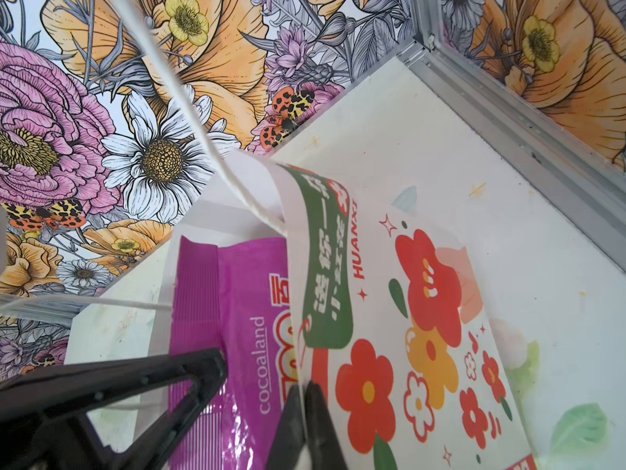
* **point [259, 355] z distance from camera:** 14 cm
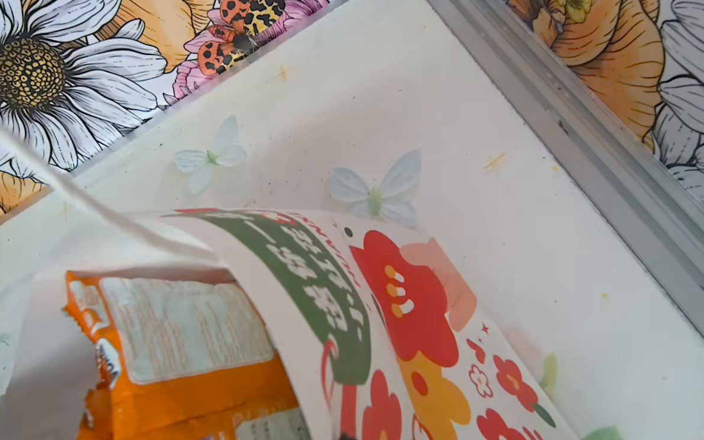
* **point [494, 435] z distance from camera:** 19 cm
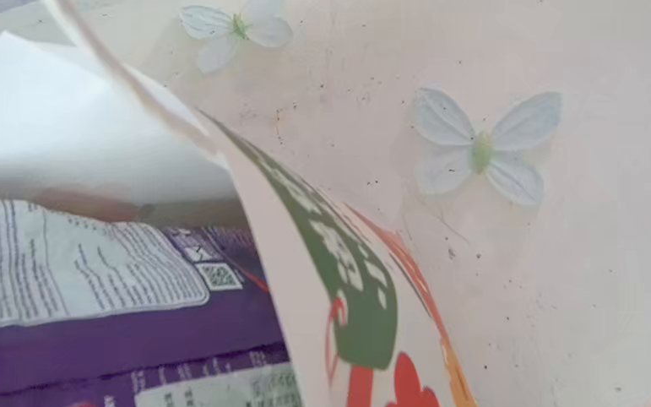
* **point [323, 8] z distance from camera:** 50 cm
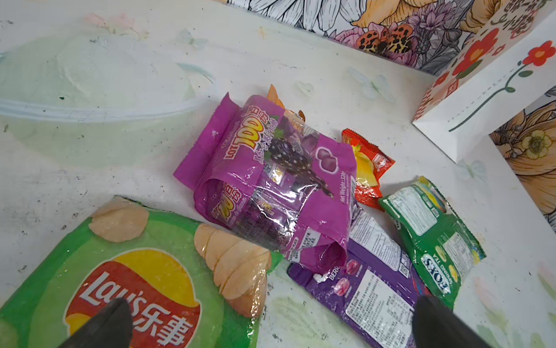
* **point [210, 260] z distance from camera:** 21 cm
